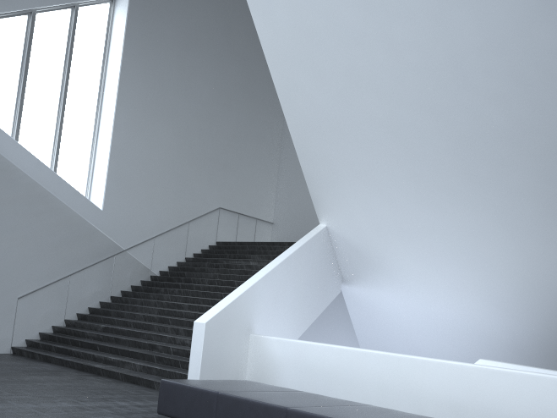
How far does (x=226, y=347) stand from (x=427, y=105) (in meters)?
5.41

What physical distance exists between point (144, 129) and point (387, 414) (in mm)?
14503

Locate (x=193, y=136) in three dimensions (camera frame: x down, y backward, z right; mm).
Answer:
(-2195, -23003, -2569)

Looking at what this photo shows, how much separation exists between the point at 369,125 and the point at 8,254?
8.87 m

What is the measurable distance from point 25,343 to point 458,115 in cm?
1144

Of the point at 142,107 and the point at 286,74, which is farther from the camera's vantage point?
the point at 142,107

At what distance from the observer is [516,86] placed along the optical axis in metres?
10.6

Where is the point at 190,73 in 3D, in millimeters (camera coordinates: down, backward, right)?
(-4080, -22816, -2642)

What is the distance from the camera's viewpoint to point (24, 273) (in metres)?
17.6

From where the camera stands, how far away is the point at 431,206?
14212mm

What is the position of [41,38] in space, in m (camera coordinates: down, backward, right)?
(-4.17, -18.70, -5.79)

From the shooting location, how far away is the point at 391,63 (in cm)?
1220

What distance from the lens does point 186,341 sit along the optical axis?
15.0m

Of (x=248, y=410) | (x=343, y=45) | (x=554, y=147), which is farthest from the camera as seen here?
(x=343, y=45)

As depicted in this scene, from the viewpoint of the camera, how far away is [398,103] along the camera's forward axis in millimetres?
12799

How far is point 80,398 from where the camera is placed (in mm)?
11178

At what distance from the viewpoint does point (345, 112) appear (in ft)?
46.3

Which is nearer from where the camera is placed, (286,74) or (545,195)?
(545,195)

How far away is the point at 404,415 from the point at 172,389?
2951mm

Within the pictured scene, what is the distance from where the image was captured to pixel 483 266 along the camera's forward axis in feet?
47.2

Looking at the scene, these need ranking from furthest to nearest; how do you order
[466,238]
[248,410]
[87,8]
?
[87,8] → [466,238] → [248,410]

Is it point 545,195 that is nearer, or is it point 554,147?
point 554,147

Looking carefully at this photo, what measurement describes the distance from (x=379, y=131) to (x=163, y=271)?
32.4 feet
